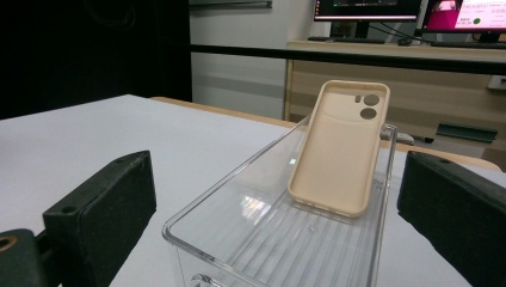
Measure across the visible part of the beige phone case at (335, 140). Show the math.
True size ≈ 7.8 cm
Edge pixels: (307, 132), (376, 153)
Size in the image = √((376 − 307)² + (153 − 132)²) = 72 px
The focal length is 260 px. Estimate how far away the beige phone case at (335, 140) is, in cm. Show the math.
Distance = focal length × true size / size in the image = 260 × 7.8 / 72 = 28.2 cm
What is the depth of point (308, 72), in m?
1.483
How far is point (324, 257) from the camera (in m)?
0.207
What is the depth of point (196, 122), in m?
0.509
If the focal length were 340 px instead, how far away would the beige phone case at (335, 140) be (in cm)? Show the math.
Distance = focal length × true size / size in the image = 340 × 7.8 / 72 = 36.8 cm
